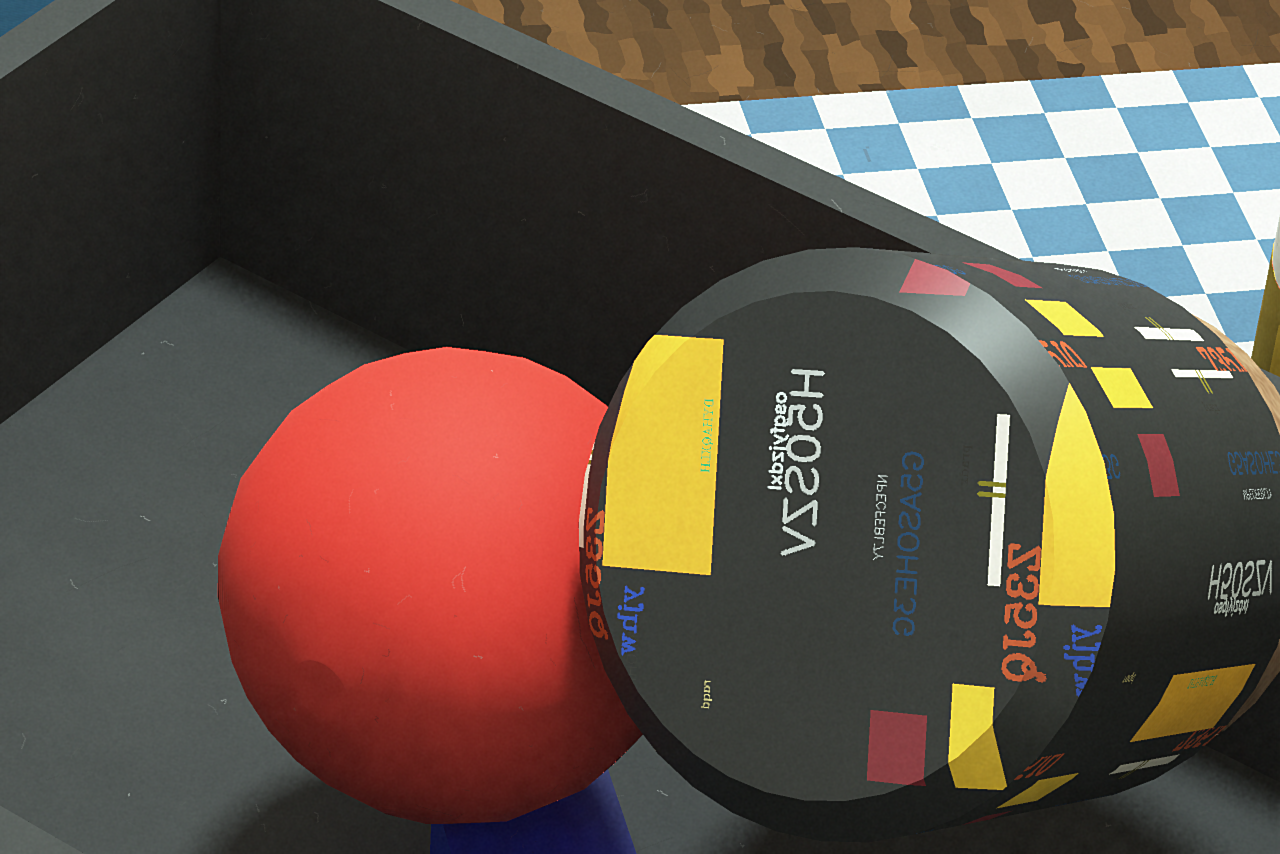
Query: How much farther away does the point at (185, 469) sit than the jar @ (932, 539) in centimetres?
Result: 18.0
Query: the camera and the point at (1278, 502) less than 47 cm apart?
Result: No
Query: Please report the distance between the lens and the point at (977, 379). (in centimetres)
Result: 57.7
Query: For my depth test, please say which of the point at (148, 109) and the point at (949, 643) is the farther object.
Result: point at (148, 109)
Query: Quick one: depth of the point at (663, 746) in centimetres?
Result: 60.3
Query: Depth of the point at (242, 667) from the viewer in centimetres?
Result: 64.1
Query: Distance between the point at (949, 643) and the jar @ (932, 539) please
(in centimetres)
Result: 1.4
